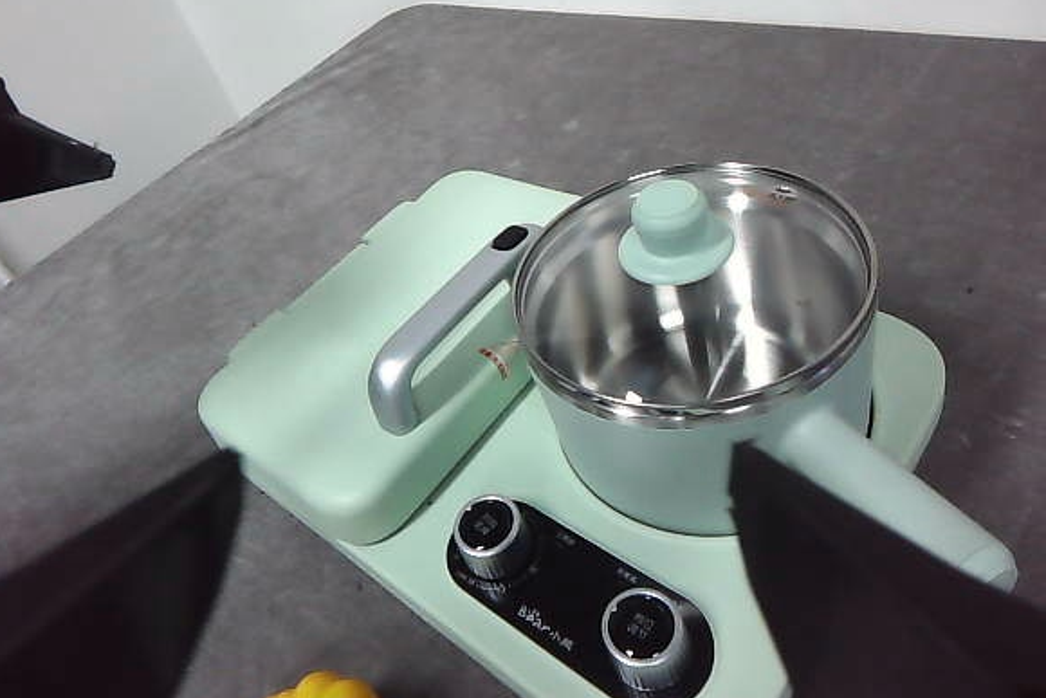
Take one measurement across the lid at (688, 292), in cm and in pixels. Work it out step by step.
Physical span ≈ 15.2 cm
Edge pixels: (524, 342), (870, 239)
Span in the image = sqrt((870 - 524)^2 + (342 - 239)^2) = 361 px
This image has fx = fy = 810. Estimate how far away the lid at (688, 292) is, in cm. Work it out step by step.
Depth = focal length * physical span / span in the image = 810 * 15.2 / 361 = 34.1 cm
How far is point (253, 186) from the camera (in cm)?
84.8
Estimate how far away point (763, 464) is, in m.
0.112
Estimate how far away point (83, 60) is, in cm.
142.9
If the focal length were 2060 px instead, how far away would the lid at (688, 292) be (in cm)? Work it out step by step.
Depth = focal length * physical span / span in the image = 2060 * 15.2 / 361 = 86.7 cm
